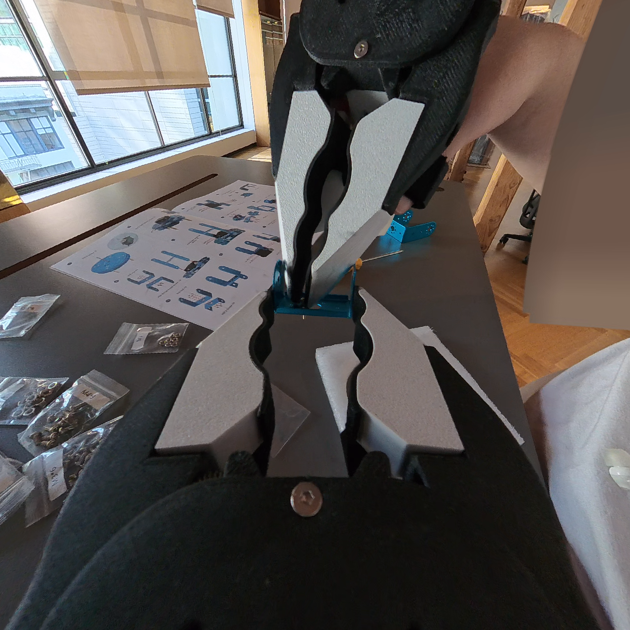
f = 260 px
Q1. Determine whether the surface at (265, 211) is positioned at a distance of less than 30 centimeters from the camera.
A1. No.

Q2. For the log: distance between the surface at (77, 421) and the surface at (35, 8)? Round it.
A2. Roughly 436 centimeters.

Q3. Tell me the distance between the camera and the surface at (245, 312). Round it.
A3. Roughly 11 centimeters.

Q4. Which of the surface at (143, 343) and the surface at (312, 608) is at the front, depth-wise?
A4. The surface at (312, 608).

